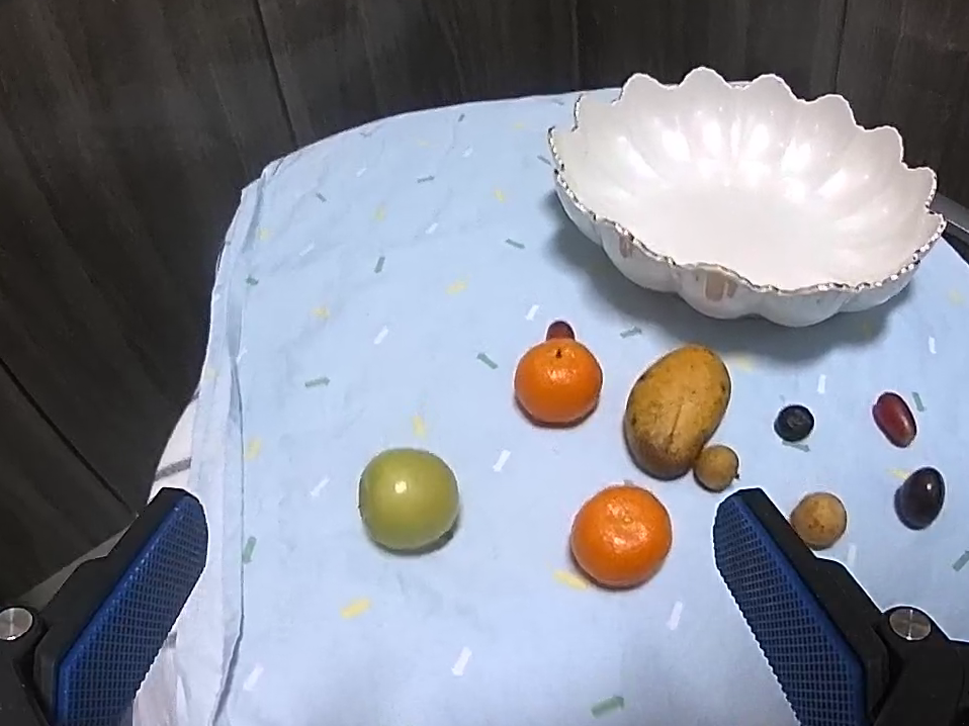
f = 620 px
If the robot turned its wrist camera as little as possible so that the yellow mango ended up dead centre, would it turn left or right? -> right
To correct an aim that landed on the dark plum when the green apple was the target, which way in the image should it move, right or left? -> left
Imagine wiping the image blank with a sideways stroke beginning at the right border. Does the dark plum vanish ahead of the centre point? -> yes
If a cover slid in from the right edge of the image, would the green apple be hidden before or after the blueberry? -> after
